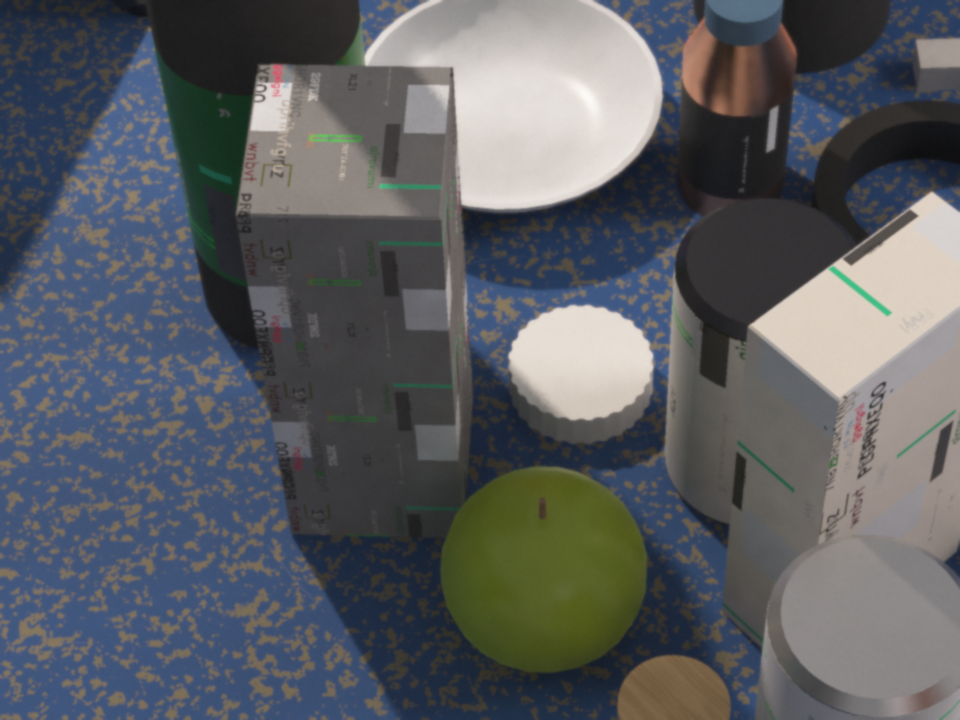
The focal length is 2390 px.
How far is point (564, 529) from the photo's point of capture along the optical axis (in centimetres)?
83.1

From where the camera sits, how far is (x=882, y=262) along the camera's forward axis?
2.504ft

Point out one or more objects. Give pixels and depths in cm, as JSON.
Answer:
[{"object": "bottle", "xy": [735, 105], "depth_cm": 94.5}, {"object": "box", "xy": [360, 294], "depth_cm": 79.4}]

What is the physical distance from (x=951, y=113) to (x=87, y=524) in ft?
1.295

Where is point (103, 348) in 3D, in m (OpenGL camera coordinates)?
(-0.153, 0.005, -0.972)

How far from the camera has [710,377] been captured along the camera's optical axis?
33.09 inches

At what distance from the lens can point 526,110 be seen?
103.8 centimetres

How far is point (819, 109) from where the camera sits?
3.408 ft

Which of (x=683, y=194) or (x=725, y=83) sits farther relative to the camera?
(x=683, y=194)

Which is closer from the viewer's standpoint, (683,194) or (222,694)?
(222,694)

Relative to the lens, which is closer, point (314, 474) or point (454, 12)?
point (314, 474)

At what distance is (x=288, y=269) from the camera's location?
0.786 metres

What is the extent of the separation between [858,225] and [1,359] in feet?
1.152

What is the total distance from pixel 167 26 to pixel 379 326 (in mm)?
133

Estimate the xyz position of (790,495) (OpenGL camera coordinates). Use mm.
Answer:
(103, -45, -791)

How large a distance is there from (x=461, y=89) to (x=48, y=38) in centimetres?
19.2

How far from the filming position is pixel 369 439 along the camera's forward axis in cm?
86.1

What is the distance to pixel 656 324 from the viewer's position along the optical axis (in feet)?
3.182
